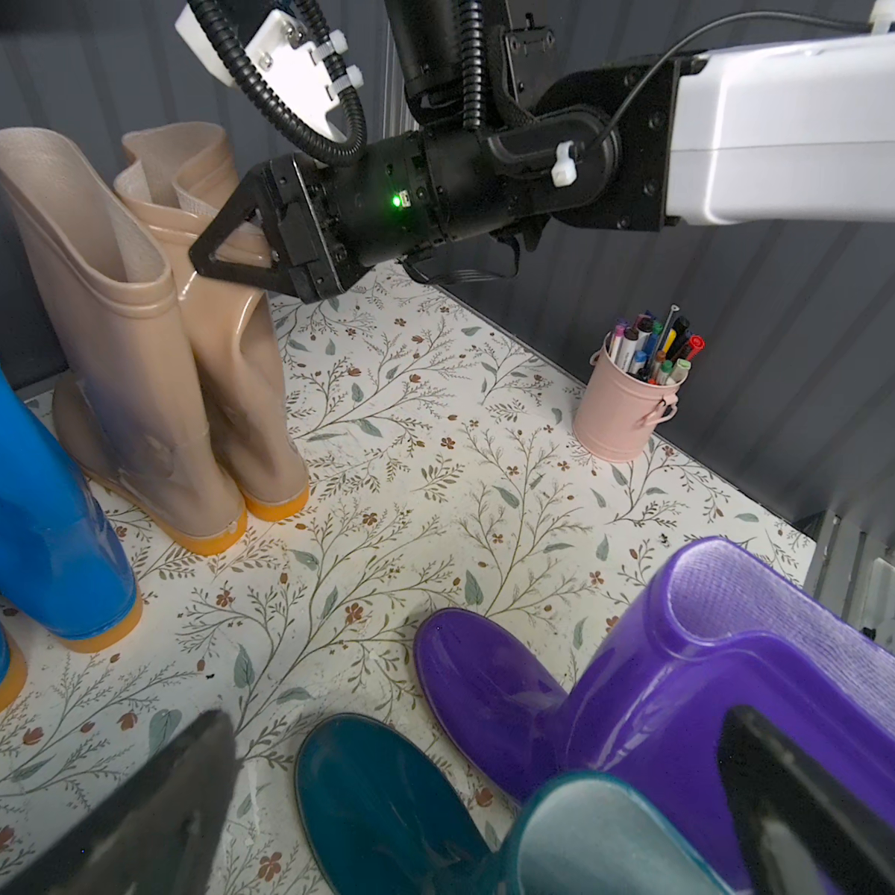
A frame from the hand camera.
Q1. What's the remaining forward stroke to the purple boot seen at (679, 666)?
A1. About 7 cm.

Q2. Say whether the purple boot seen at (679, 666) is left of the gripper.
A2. No.

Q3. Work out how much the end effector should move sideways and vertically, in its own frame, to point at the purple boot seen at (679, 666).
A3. 7 cm right / 6 cm down.

